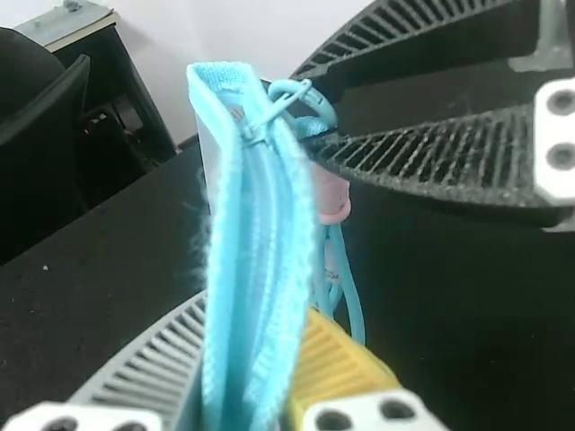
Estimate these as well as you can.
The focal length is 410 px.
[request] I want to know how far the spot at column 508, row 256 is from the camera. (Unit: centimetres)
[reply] about 29.5 cm
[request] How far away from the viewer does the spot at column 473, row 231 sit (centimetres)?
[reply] about 32.0 cm
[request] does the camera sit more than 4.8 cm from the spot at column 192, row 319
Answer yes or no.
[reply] yes
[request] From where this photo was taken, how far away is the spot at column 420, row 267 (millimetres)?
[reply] about 311 mm
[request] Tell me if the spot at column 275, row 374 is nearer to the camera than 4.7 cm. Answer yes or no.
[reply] no
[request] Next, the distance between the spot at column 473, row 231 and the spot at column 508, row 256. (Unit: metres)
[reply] about 0.032 m
